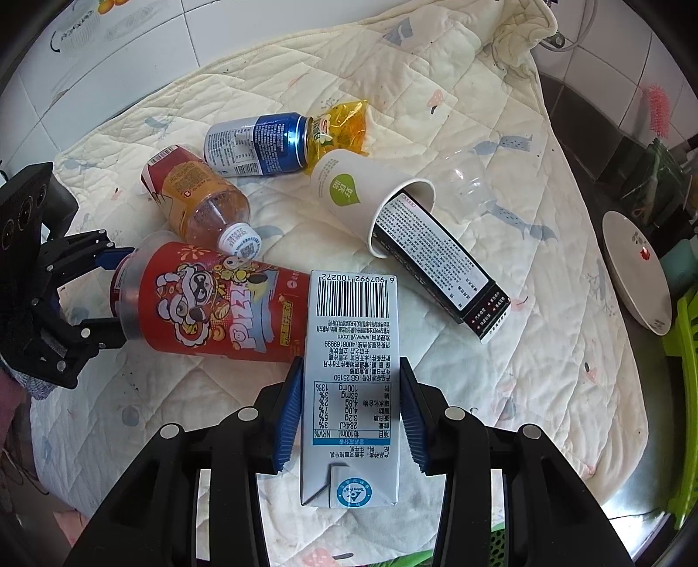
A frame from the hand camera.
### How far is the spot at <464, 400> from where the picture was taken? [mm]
164

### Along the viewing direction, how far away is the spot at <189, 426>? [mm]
159

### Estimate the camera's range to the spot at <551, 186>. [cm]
22.6

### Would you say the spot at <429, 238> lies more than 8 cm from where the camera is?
yes

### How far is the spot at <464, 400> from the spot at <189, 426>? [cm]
20.3

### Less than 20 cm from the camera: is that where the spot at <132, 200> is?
no

